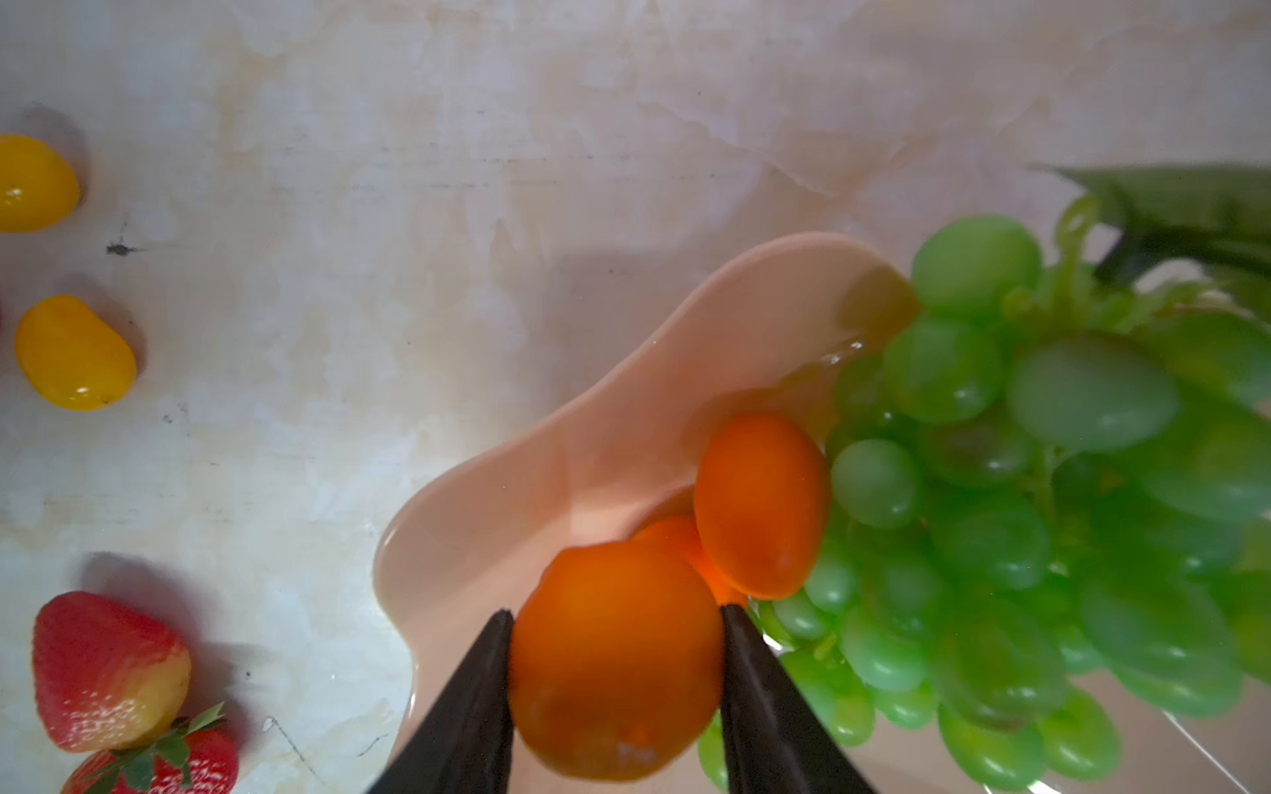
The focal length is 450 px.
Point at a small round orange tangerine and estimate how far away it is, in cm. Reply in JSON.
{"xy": [615, 660], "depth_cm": 7.5}
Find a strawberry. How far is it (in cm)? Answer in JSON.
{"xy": [108, 657], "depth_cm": 15.7}
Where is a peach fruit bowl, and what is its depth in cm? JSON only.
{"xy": [474, 566], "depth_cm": 12.2}
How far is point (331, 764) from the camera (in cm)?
18.3
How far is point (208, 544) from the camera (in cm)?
17.4
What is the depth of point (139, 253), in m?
0.162
